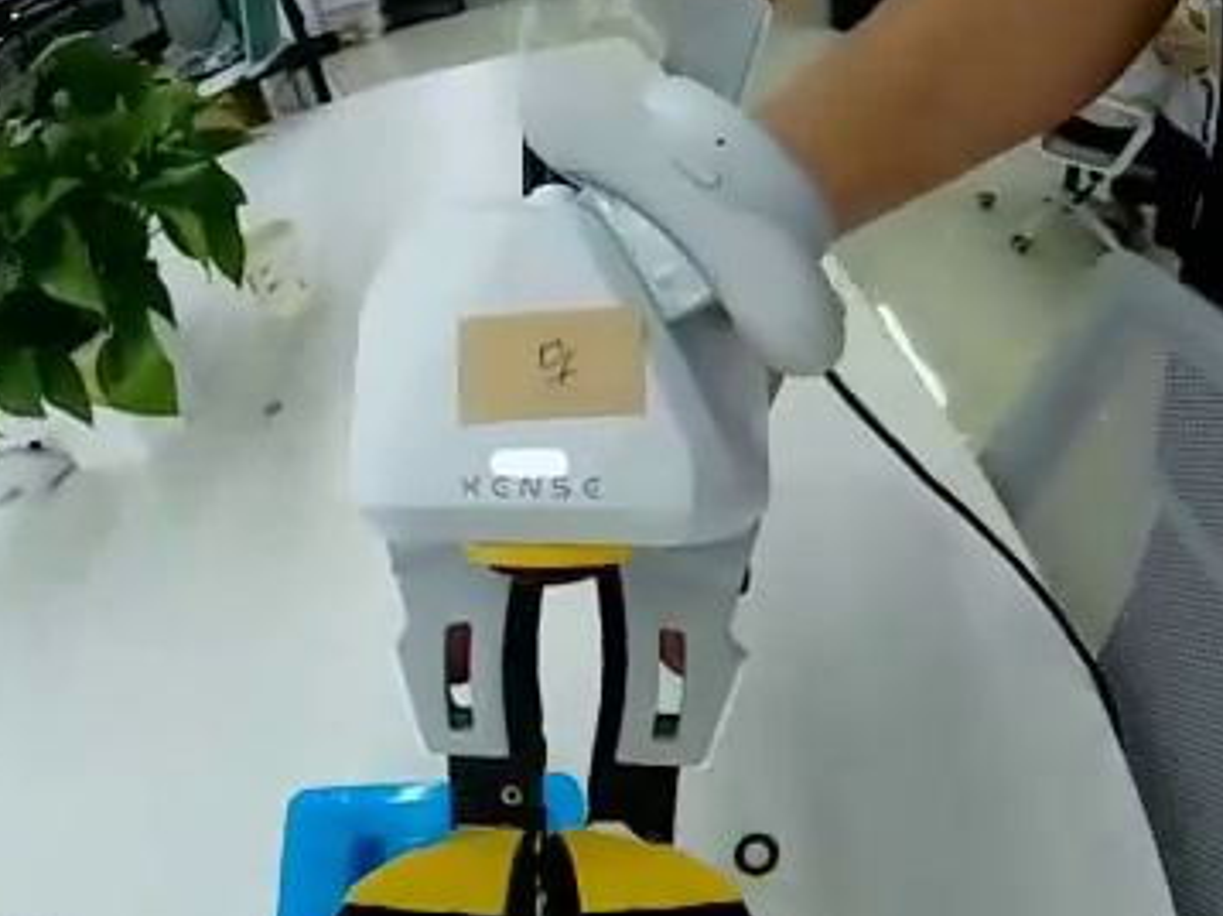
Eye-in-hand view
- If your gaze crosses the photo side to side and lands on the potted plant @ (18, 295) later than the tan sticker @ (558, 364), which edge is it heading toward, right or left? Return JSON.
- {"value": "left"}
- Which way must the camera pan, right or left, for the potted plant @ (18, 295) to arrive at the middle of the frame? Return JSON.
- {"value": "left"}
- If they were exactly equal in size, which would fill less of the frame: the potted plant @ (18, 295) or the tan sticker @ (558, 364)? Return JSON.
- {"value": "the potted plant"}
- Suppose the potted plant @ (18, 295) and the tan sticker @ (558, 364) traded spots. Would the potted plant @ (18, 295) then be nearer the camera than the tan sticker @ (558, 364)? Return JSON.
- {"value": "yes"}
